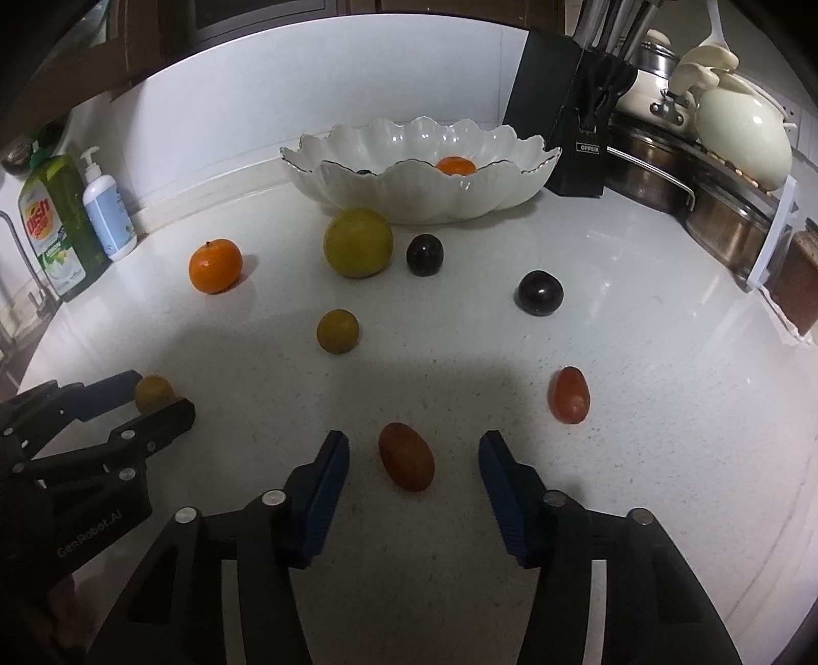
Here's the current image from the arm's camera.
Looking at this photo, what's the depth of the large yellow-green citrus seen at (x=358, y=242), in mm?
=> Roughly 189mm
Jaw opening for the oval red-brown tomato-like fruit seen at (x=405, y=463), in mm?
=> Roughly 19mm
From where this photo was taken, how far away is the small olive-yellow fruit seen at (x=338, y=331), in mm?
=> Roughly 157mm
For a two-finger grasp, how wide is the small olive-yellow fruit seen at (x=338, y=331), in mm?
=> Roughly 24mm
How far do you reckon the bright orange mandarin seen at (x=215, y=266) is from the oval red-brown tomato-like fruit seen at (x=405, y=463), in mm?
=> Roughly 195mm
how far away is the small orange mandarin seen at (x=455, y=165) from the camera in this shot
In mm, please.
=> Roughly 273mm
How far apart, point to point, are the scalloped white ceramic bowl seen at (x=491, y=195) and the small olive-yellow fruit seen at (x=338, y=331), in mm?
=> Roughly 153mm
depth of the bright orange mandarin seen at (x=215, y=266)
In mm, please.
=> Roughly 194mm
